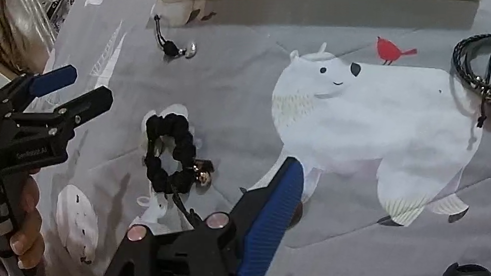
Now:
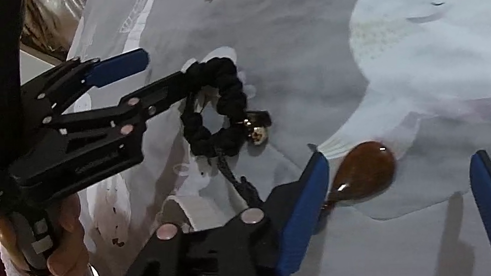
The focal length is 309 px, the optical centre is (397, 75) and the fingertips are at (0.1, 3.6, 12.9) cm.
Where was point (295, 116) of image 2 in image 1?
[231, 165]
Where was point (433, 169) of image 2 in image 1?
[330, 212]
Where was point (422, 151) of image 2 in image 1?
[321, 198]
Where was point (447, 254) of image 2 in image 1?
out of view
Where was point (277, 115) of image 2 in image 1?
[218, 164]
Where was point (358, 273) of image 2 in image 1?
out of view
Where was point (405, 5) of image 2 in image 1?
[314, 84]
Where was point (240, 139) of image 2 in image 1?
[190, 180]
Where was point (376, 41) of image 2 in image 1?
[291, 112]
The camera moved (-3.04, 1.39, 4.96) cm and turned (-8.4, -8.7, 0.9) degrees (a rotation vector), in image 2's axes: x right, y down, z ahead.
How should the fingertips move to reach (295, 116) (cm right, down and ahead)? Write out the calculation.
In image 1: (231, 165)
Lens distortion: too large to triangulate
Estimated depth ≈ 16.4 cm
Right of the camera ≈ -5.6 cm
Down from the camera ≈ 2.3 cm
From the fingertips = (right, down, depth) - fingertips = (-5.6, 2.3, 16.4) - (0.1, 3.6, 12.9) = (-5.7, -1.3, 3.5) cm
Between the fingers? no
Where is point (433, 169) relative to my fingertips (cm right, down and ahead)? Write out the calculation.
In image 1: (330, 212)
Lens distortion: too large to triangulate
Estimated depth ≈ 14.3 cm
Right of the camera ≈ 1.8 cm
Down from the camera ≈ 4.5 cm
From the fingertips = (right, down, depth) - fingertips = (1.8, 4.5, 14.3) - (0.1, 3.6, 12.9) = (1.7, 0.9, 1.4) cm
Between the fingers? maybe
